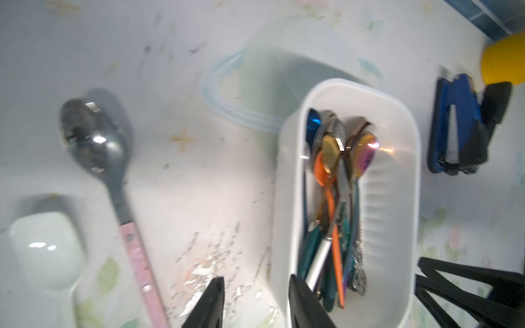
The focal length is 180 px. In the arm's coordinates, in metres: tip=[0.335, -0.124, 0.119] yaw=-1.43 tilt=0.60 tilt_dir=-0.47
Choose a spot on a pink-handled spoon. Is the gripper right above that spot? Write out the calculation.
Pink-handled spoon: pixel (119, 198)
Going straight down, the gripper lands at: (220, 224)
Error right in the picture ≈ -0.090 m
Error up in the picture ≈ 0.030 m
Picture right, in the arm's axes = (cos(yaw), sin(yaw)) = (cos(-1.43), sin(-1.43)) = (0.140, -0.990)
Picture up, in the arm's axes = (-sin(yaw), cos(yaw)) = (0.990, 0.140)
Move = error right × picture right + error up × picture up = -0.090 × (0.140, -0.990) + 0.030 × (0.990, 0.140) = (0.017, 0.093) m
New position = tip + move = (0.335, -0.124) + (0.017, 0.093) = (0.352, -0.031) m
Distance to move = √(0.017² + 0.093²) = 0.095 m
Lined up (within 0.02 m)? 0.095 ≥ 0.02, so no
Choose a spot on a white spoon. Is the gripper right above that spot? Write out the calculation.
White spoon: pixel (47, 250)
Going straight down, the gripper lands at: (220, 224)
Error right in the picture ≈ -0.133 m
Error up in the picture ≈ -0.003 m
Picture right, in the arm's axes = (cos(yaw), sin(yaw)) = (cos(-1.43), sin(-1.43)) = (0.140, -0.990)
Picture up, in the arm's axes = (-sin(yaw), cos(yaw)) = (0.990, 0.140)
Move = error right × picture right + error up × picture up = -0.133 × (0.140, -0.990) + (-0.003) × (0.990, 0.140) = (-0.022, 0.131) m
New position = tip + move = (0.335, -0.124) + (-0.022, 0.131) = (0.313, 0.007) m
Distance to move = √((-0.022)² + 0.131²) = 0.133 m
Lined up (within 0.02 m)? 0.133 ≥ 0.02, so no
